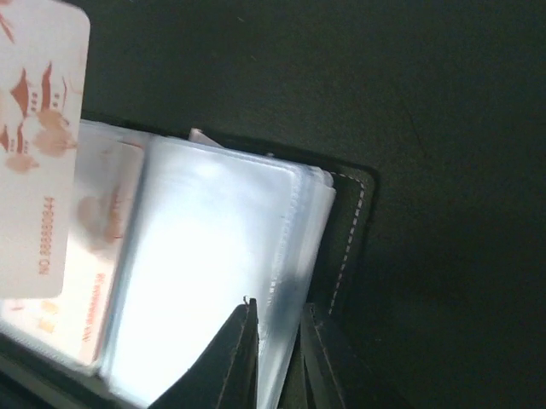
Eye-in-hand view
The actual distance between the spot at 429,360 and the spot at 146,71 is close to 14.6 centimeters.
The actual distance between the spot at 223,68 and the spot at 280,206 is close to 6.0 centimeters.
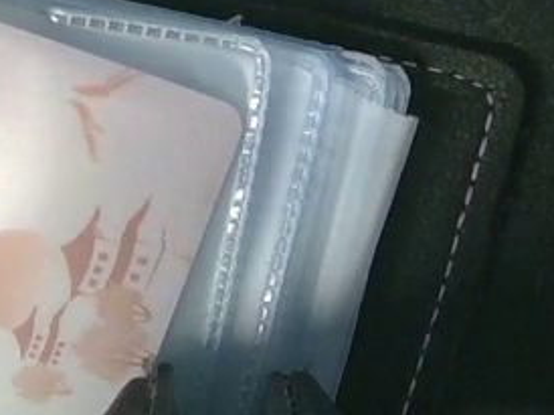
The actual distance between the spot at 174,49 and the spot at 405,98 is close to 2.7 centimeters.
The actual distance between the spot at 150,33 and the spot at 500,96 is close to 4.1 centimeters.
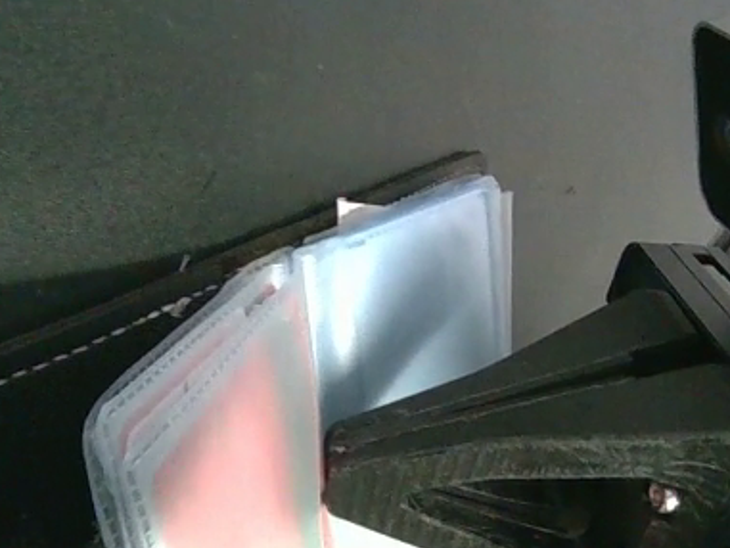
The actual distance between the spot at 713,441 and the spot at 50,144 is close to 11.2 centimeters.
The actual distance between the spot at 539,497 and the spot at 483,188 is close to 7.4 centimeters.
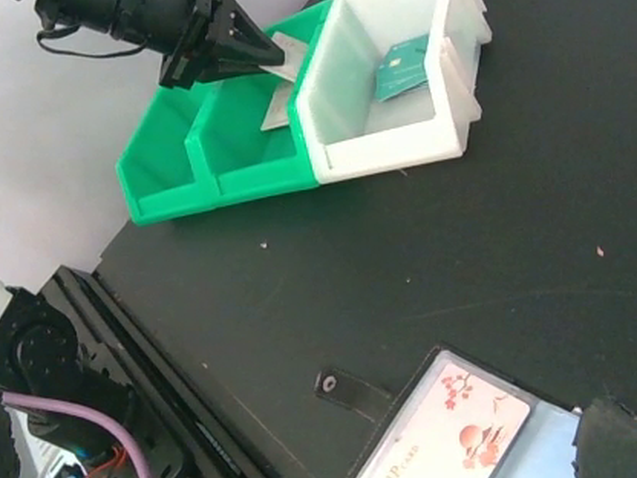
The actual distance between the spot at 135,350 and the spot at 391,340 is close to 27.3 centimeters.
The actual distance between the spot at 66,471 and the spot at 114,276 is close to 21.8 centimeters.
